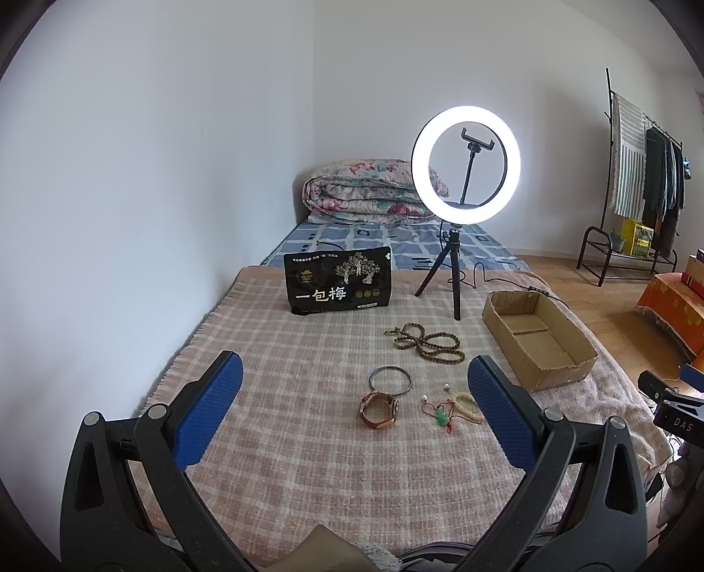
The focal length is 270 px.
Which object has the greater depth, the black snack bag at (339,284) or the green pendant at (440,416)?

the black snack bag

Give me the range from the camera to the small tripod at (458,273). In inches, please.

23.5 in

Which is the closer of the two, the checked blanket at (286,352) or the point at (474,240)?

the checked blanket at (286,352)

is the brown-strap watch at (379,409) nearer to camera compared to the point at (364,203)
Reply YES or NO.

YES

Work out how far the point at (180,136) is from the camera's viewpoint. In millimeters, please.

431 mm

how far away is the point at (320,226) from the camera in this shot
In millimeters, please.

1349 mm

